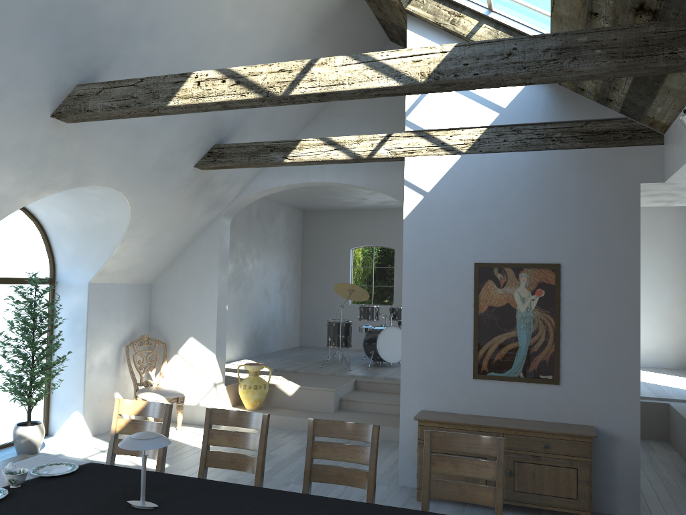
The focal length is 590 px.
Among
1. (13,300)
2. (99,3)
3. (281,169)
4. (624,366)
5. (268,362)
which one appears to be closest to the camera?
(99,3)

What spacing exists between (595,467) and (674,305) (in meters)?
6.79

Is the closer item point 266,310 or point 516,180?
point 516,180

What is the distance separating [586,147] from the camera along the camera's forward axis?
17.0 ft

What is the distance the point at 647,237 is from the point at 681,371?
241 cm

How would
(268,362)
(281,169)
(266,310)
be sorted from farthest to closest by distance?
(266,310)
(268,362)
(281,169)

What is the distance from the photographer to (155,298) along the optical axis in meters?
8.02

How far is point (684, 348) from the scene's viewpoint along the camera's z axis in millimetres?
10491

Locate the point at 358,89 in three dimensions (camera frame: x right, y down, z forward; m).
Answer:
(0.10, -1.07, 3.78)

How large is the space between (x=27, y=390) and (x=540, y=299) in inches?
210

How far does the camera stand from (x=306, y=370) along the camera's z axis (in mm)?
9262

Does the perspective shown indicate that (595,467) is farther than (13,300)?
No

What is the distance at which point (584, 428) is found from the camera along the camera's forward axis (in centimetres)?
494

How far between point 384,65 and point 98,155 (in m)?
2.93

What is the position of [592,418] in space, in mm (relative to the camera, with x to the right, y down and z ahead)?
(2115, 1365, 5035)

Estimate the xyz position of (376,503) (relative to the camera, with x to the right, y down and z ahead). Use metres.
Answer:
(0.28, 2.10, 5.08)

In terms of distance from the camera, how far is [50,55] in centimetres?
416

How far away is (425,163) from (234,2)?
219 cm

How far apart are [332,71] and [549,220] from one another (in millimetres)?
2497

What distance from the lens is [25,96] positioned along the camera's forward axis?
4296 mm

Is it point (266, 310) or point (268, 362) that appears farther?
point (266, 310)

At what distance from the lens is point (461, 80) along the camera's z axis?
141 inches

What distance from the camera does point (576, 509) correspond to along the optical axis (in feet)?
15.5
